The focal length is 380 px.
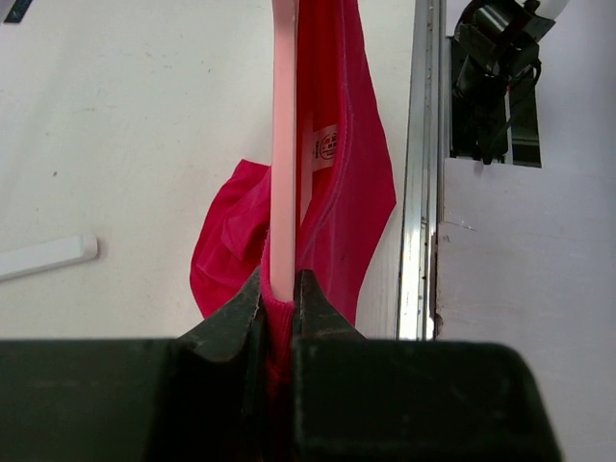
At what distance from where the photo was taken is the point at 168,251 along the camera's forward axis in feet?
1.551

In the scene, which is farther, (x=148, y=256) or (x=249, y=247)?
(x=148, y=256)

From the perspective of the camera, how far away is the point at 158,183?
0.508m

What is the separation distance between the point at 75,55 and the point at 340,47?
61.0 centimetres

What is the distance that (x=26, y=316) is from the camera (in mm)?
456

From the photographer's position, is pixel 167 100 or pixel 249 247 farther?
pixel 167 100

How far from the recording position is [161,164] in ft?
1.702

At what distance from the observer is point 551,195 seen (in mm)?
462

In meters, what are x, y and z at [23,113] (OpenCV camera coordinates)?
(-0.423, -0.185, 0.569)

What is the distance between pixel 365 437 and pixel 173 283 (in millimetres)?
459

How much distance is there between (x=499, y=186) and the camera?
46.9cm

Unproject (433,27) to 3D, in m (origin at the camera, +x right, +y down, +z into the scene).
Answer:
(0.202, -0.316, 0.570)

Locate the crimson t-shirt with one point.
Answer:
(356, 192)

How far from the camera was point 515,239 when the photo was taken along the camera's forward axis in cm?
44.4

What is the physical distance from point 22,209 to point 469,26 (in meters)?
0.606

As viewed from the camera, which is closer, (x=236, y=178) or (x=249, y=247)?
(x=249, y=247)

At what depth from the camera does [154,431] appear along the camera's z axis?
3.6cm

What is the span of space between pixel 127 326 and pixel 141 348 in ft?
1.513

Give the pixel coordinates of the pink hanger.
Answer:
[284, 144]
